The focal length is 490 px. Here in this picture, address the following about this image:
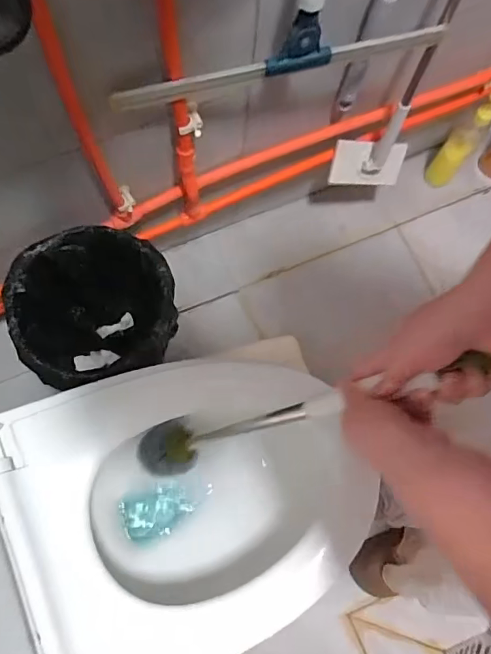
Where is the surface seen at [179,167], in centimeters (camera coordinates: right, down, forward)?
(-11.1, -25.8, 82.9)

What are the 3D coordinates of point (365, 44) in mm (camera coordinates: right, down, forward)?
(165, -392, 747)

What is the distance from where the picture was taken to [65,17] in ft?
1.826

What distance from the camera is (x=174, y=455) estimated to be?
2.281 feet

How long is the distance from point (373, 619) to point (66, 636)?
681 millimetres

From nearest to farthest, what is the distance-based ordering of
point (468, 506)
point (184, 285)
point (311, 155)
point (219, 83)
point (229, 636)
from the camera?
1. point (468, 506)
2. point (229, 636)
3. point (219, 83)
4. point (311, 155)
5. point (184, 285)

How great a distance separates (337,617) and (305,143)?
926 mm

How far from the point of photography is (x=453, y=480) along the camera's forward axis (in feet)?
1.081

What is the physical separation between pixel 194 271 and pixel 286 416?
0.659 meters

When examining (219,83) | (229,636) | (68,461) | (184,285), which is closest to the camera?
(229,636)

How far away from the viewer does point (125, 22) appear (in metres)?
0.594

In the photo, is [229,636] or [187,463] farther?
[187,463]

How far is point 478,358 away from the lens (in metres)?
0.365

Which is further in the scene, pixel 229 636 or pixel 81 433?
pixel 81 433

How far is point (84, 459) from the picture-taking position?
1.945 ft

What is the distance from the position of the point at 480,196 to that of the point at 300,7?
2.452 ft

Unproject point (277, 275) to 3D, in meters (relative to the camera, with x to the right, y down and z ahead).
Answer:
(0.071, -0.113, 1.140)

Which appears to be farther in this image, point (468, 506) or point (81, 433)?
point (81, 433)

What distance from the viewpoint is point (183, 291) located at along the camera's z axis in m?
1.102

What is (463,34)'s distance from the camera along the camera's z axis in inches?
36.27

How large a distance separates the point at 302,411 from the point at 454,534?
22.2 cm

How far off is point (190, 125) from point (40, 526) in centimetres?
59.8

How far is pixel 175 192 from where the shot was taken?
895 mm
